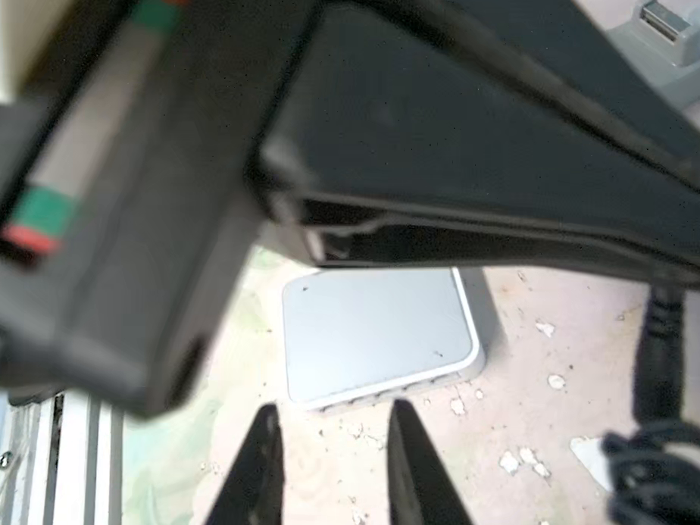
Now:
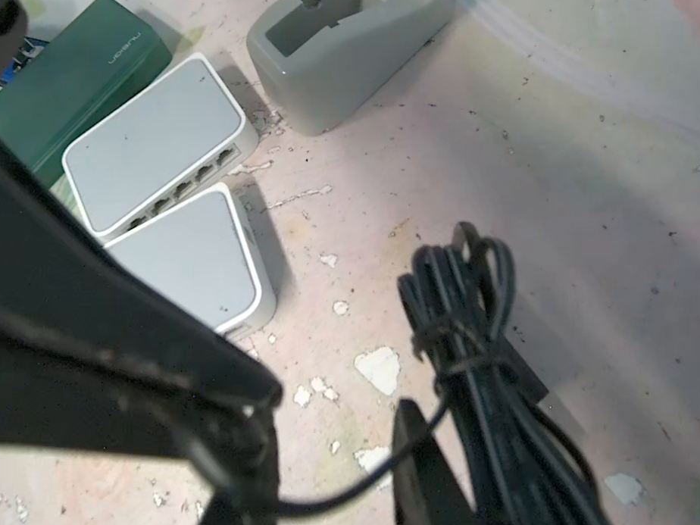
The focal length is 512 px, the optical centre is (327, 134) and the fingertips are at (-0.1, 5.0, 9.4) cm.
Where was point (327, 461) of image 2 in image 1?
out of view
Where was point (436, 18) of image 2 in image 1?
[688, 92]
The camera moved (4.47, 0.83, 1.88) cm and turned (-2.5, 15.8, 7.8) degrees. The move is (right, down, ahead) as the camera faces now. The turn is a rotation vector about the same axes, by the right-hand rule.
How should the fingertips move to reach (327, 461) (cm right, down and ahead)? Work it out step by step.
Match in image 1: out of view, so can't triangulate
Estimated depth ~ 22.2 cm
Right of the camera ~ 0.0 cm
Down from the camera ~ 13.2 cm
Offset = (right, down, depth) - fingertips = (0.0, 13.2, 22.2) - (-0.1, 5.0, 9.4) = (0.1, 8.2, 12.8) cm
Between the fingers? no
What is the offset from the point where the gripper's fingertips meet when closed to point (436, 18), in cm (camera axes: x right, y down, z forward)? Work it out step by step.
Match in image 1: (688, 92)
Lens distortion: small
Without the rotation = (688, 92) rotated by (2.5, -15.8, -7.8) degrees = (500, 43)
Shift in x = 500 - 436 = 64 px
Pixels from centre = 500 - 327 = 173 px
Depth = (focal length * move right - pixels from centre * move ahead) / shift = (512 * 4.47 - 173 * 1.88) / 64 = (2288.64 - 325.24) / 64 = 1963.4 / 64 = 30.7 cm
Right of the camera ~ 6.5 cm
Down from the camera ~ -6.5 cm
Offset = (right, down, depth) - fingertips = (6.5, -6.5, 30.7) - (-0.1, 5.0, 9.4) = (6.6, -11.5, 21.3) cm
Between the fingers? no
